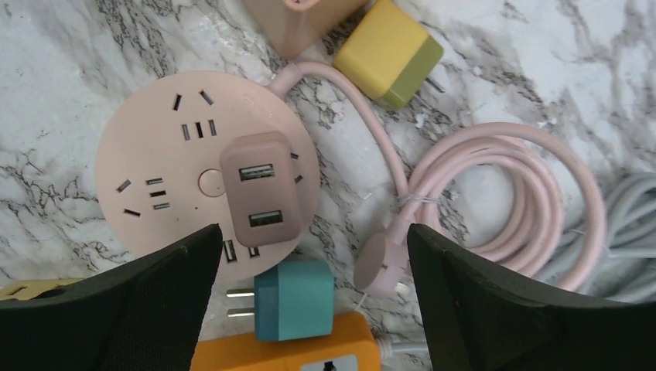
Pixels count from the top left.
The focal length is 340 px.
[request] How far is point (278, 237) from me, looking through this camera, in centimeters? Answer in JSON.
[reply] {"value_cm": 13.0}
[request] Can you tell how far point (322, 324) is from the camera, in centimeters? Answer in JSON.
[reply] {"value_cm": 19.5}
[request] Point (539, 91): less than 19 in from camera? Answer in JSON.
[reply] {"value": true}
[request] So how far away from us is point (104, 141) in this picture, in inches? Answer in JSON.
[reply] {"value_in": 6.1}
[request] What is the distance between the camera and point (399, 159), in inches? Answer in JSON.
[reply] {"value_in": 8.1}
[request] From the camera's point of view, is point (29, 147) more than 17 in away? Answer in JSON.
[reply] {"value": false}
